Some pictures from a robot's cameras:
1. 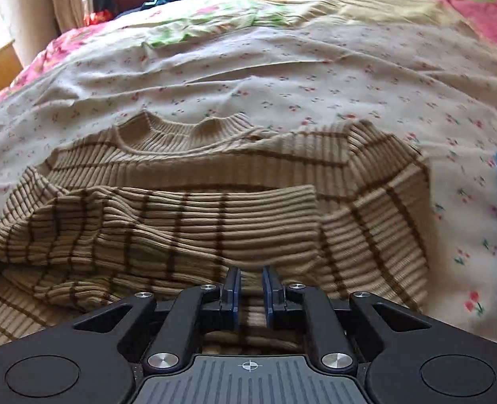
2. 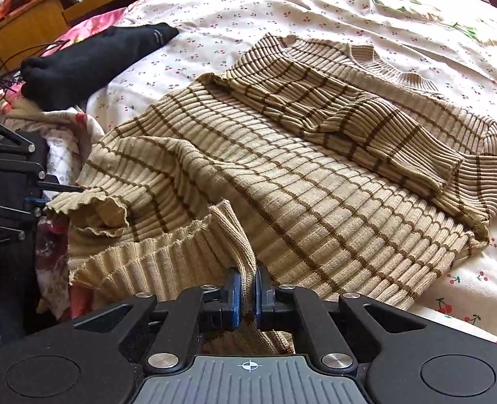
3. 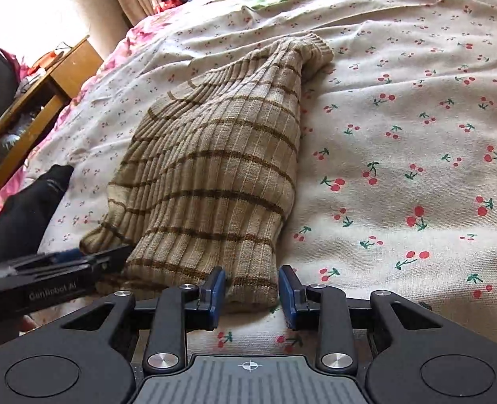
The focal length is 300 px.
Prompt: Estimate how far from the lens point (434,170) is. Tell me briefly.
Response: 17.0 centimetres or so.

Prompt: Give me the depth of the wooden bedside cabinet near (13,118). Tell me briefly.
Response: It's about 107.2 centimetres away.

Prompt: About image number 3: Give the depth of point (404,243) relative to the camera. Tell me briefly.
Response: 15.1 centimetres or so.

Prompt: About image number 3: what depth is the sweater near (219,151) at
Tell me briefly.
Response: It's 19.7 centimetres away.

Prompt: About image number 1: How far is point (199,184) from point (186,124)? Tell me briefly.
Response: It comes to 10.6 centimetres.

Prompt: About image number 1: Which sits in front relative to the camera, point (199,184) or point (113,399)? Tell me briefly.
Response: Pretty sure it's point (113,399).

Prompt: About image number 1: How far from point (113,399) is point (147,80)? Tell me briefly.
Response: I get 44.2 centimetres.

